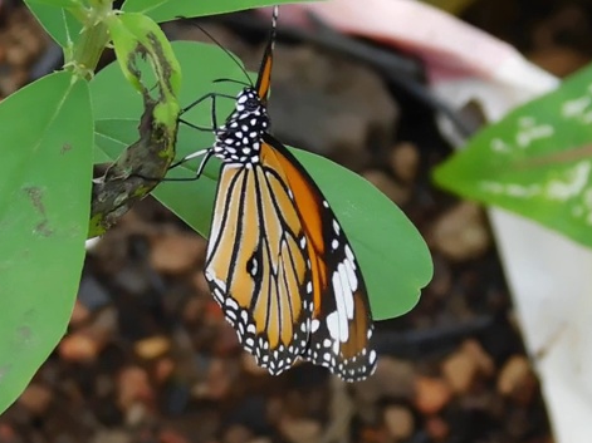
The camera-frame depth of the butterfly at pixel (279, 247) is 190mm.
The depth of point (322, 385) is 297mm.
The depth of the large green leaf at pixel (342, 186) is 173mm.
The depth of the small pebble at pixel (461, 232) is 321mm.
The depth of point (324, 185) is 174mm.
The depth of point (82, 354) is 289mm.
